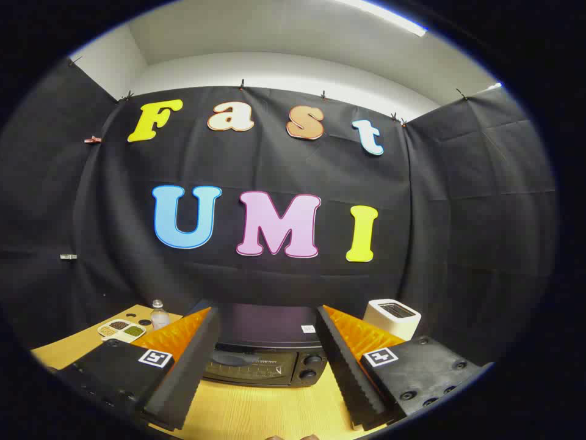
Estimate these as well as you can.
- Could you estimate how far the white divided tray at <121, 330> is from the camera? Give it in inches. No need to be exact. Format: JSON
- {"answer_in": 15}
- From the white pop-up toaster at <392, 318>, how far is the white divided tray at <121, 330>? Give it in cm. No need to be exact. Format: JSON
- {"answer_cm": 88}
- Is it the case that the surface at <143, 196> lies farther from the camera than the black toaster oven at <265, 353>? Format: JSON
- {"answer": true}
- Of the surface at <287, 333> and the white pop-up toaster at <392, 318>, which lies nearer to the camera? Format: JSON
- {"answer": "surface at <287, 333>"}
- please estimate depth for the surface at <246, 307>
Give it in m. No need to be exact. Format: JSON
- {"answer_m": 0.48}
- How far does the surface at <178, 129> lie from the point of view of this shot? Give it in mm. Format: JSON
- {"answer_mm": 805}
